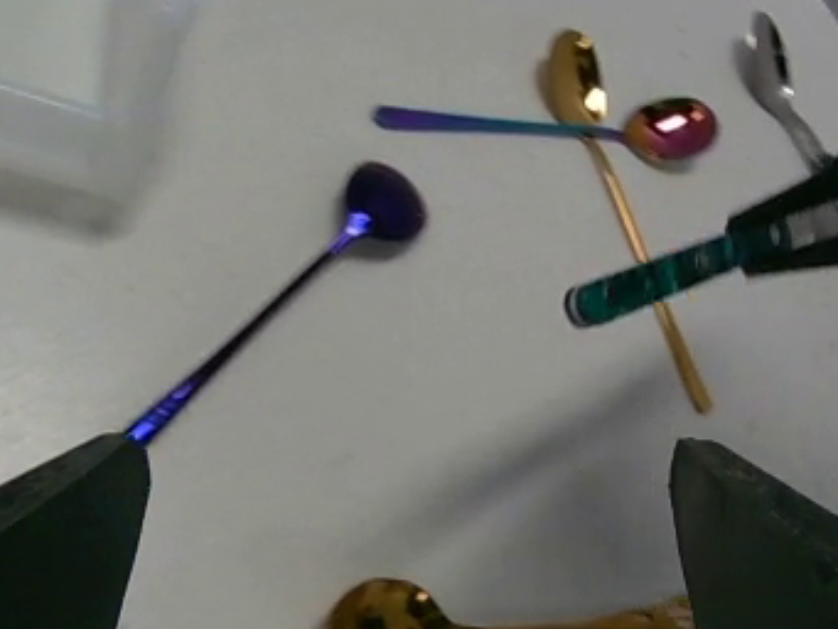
Question: Is the iridescent blue spoon seen at (384,207) to your left, gripper-wise?
Answer: Yep.

Question: Distance the end effector must still advance to draw even with the iridescent blue spoon seen at (384,207) in metres?
Answer: About 0.224 metres.

